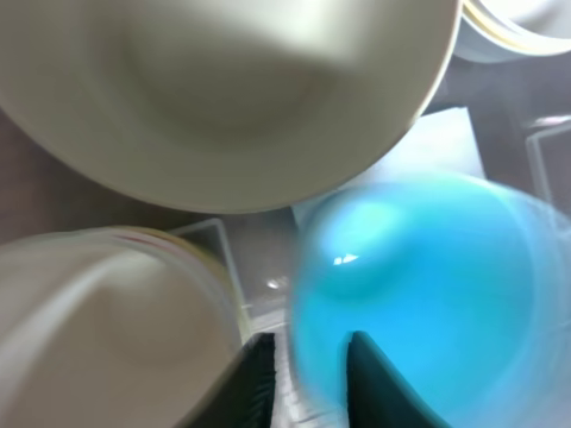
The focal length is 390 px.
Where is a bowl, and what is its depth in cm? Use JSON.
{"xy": [220, 105], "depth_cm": 19.1}
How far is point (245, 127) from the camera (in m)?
0.192
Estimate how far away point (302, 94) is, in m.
0.195
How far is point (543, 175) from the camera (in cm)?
25.5
